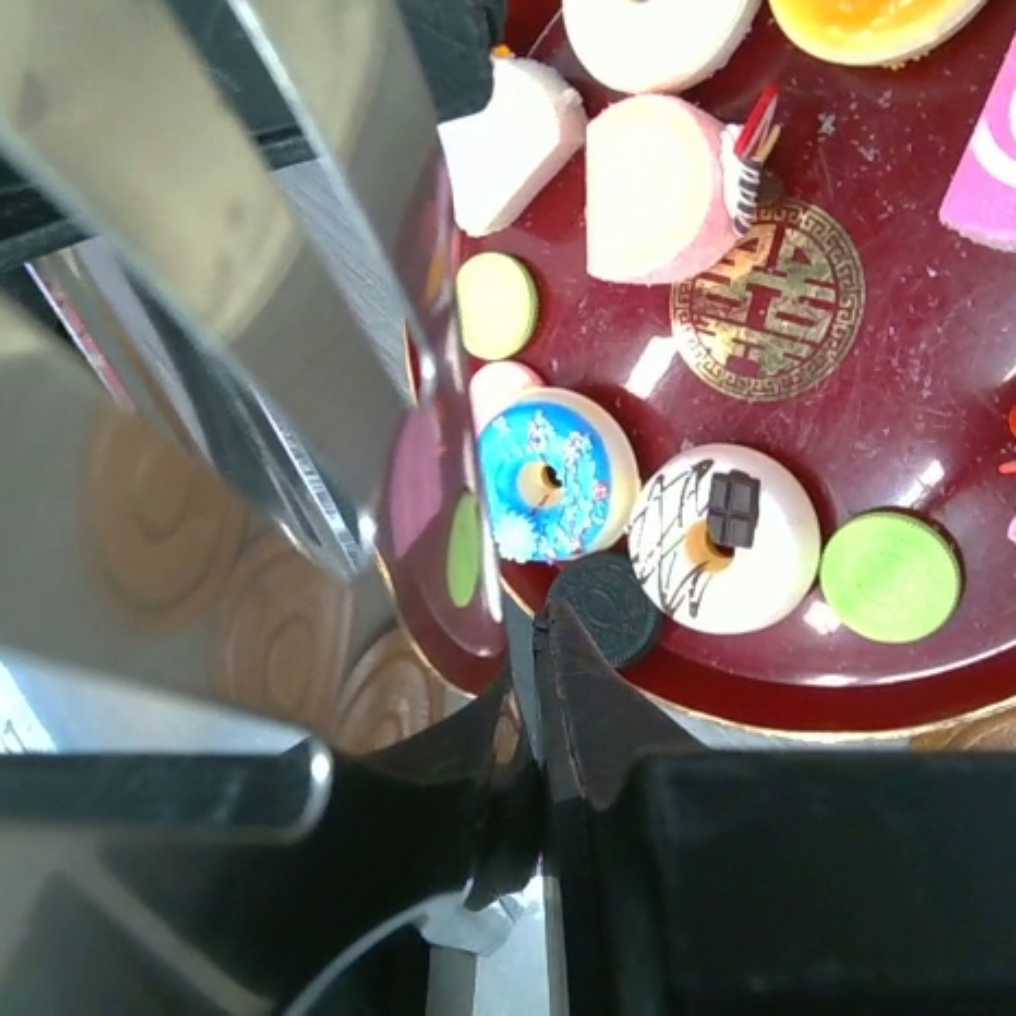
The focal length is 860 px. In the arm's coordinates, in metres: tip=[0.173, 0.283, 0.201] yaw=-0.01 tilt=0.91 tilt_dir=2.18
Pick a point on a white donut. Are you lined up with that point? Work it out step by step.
White donut: at (661, 44)
Spot straight below the gripper: (834, 473)
Gap right in the image: about -0.052 m
Gap up in the image: about 0.138 m
Image right, in the arm's axes = (cos(yaw), sin(yaw)) = (cos(-0.01), sin(-0.01)) = (1.000, -0.010)
Image up, in the arm's axes = (-sin(yaw), cos(yaw)) = (0.010, 1.000)
Move = gap right * image right + gap up * image up = -0.052 * (1.000, -0.010) + 0.138 * (0.010, 1.000) = (-0.051, 0.139) m
Goal = tip + move = (0.173, 0.283) + (-0.051, 0.139) = (0.122, 0.422) m
Length of the move = sqrt((-0.051)^2 + 0.139^2) = 0.148 m
Lined up (within 0.02 m)? 0.148 >= 0.02, so no
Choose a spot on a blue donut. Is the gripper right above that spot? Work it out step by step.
Blue donut: at (535, 437)
Spot straight below the gripper: (834, 473)
Gap right in the image: about -0.098 m
Gap up in the image: about 0.009 m
Image right, in the arm's axes = (cos(yaw), sin(yaw)) = (cos(-0.01), sin(-0.01)) = (1.000, -0.010)
Image up, in the arm's axes = (-sin(yaw), cos(yaw)) = (0.010, 1.000)
Move = gap right * image right + gap up * image up = -0.098 * (1.000, -0.010) + 0.009 * (0.010, 1.000) = (-0.098, 0.010) m
Goal = tip + move = (0.173, 0.283) + (-0.098, 0.010) = (0.075, 0.293) m
Length of the move = sqrt((-0.098)^2 + 0.010^2) = 0.099 m
Lined up (within 0.02 m)? 0.099 >= 0.02, so no
